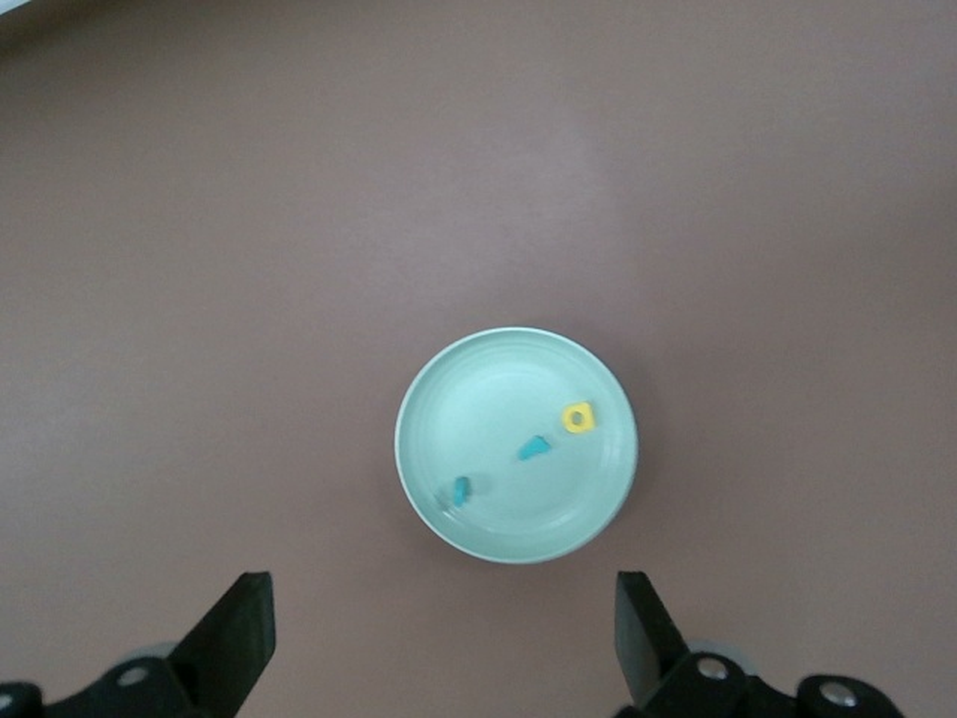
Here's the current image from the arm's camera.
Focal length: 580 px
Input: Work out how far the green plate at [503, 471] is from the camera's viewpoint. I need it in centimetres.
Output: 49.7
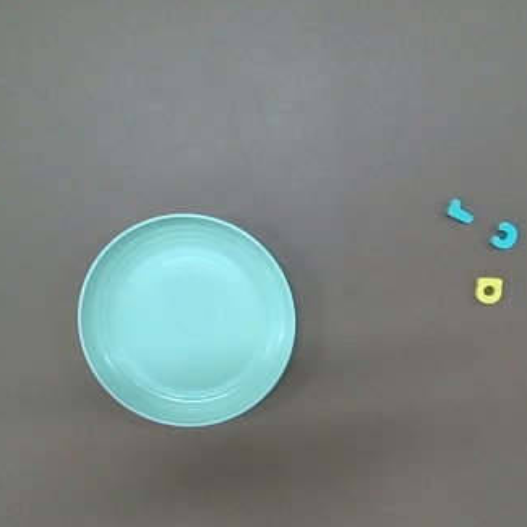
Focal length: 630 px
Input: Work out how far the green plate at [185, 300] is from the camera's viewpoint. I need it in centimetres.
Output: 59.4
